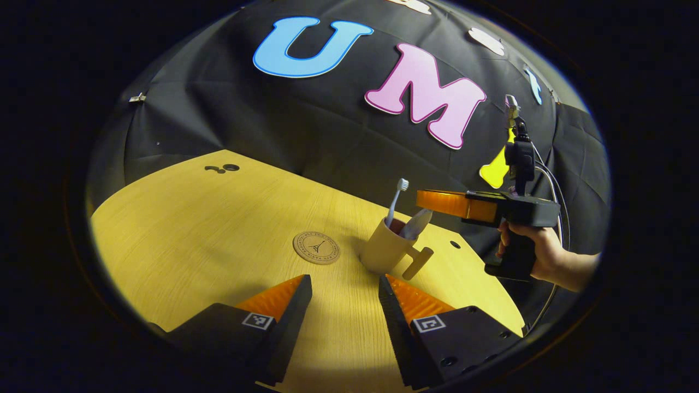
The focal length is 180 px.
Operator: How long would a straight line from the wooden table located at (207, 229) to the beige cup located at (382, 252) be?
Robot: 284 millimeters
Operator: For my depth test, please say which of point (308, 279) and the toothpaste tube located at (416, 224) is the farther object.
Robot: The toothpaste tube located at (416, 224)
Operator: Please tell me whether the wooden table located at (207, 229) or the round coaster located at (316, 246) is farther from the camera.
Robot: The round coaster
Operator: What's the camera depth reading for the beige cup located at (382, 252)?
Robot: 268 millimeters
